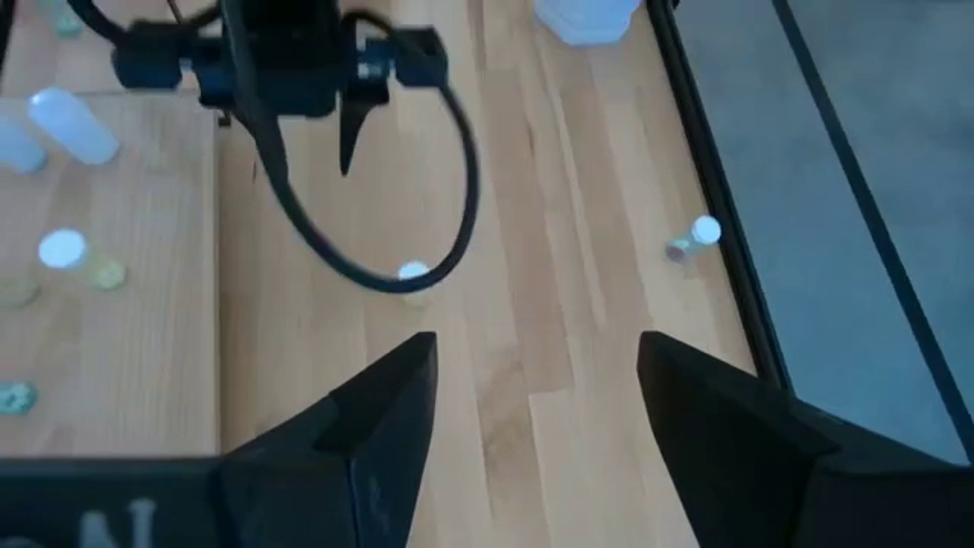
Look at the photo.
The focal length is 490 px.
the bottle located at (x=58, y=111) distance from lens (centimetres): 36.2
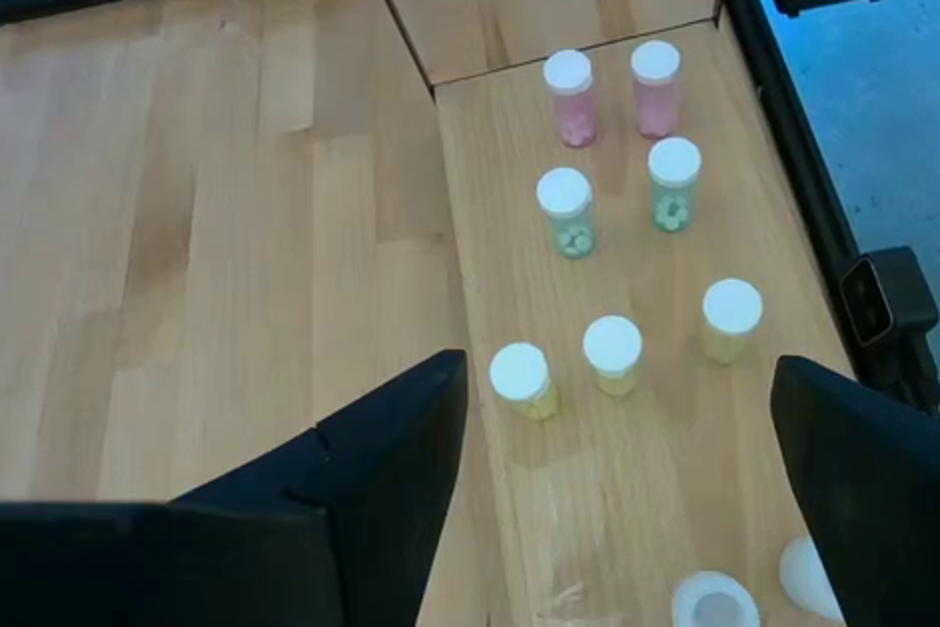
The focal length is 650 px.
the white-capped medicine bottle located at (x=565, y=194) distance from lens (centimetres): 32.8
